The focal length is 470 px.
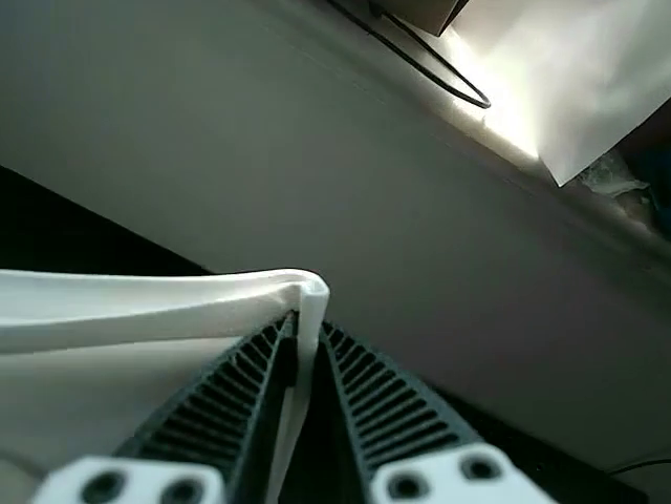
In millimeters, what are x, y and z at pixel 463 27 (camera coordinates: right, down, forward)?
(112, -183, 403)

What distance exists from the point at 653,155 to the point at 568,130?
0.10 meters

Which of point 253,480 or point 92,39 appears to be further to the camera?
point 92,39

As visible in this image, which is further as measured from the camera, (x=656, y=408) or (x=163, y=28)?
(x=656, y=408)

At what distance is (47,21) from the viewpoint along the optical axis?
35.6cm

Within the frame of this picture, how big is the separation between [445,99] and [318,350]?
0.26 metres

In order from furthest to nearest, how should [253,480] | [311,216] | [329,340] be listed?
[311,216] → [329,340] → [253,480]

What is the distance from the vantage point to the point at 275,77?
0.34 m

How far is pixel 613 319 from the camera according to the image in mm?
405

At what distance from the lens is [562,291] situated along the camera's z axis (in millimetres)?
399

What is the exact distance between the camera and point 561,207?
344mm

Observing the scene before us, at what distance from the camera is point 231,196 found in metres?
0.43

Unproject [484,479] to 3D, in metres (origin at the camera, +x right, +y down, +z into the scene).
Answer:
(0.024, 0.037, 0.075)

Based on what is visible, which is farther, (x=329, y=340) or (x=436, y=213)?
(x=436, y=213)

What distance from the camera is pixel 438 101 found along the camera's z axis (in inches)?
13.14

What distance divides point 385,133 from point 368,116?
0.060 ft

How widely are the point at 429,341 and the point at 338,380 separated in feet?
1.30

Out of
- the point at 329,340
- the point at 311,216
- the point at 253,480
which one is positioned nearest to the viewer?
the point at 253,480

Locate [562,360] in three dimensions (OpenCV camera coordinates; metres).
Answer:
(0.219, 0.109, 0.453)

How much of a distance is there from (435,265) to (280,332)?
31.3 cm

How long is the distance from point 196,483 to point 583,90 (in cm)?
34.3

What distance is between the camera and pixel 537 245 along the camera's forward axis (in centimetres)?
37.6

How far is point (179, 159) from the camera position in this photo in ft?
1.35
